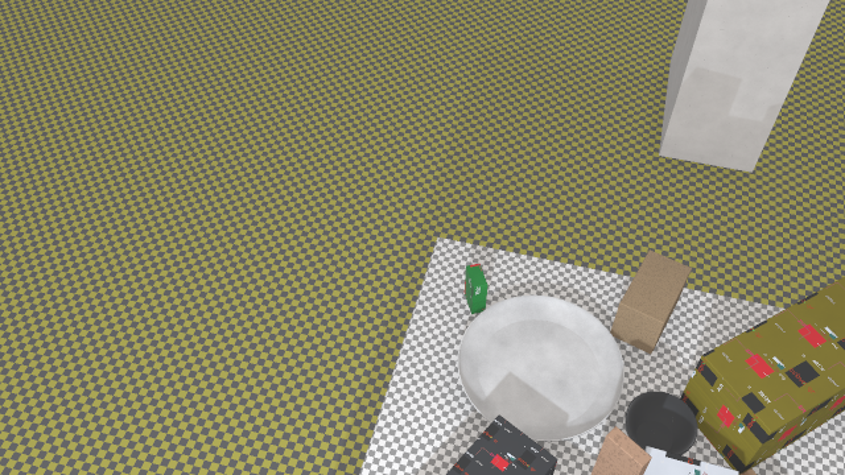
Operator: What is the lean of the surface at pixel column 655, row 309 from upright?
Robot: 89 degrees
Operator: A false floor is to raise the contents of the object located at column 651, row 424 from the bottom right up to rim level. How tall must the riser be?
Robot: 3.9 centimeters
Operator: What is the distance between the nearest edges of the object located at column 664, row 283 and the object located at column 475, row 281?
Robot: 17.1 centimeters
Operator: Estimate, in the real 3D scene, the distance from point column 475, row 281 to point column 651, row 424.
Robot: 28.4 centimeters
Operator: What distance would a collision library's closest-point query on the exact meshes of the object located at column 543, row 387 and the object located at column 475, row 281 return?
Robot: 0.8 centimeters
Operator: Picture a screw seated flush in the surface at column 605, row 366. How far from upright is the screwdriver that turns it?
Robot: 22 degrees
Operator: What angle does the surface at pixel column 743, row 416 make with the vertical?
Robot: 0 degrees
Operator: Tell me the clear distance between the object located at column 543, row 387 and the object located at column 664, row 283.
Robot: 0.8 centimeters
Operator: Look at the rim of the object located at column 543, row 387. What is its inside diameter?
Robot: 21.2 centimeters
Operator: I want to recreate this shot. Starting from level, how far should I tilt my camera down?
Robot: 51 degrees
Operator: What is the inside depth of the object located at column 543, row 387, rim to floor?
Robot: 1.9 centimeters
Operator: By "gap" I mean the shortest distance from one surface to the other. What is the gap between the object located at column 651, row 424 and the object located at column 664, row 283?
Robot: 7.9 centimeters
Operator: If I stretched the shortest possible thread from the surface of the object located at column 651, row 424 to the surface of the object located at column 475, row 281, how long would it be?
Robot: 23.3 centimeters
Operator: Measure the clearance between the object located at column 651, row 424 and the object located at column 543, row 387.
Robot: 1.9 centimeters
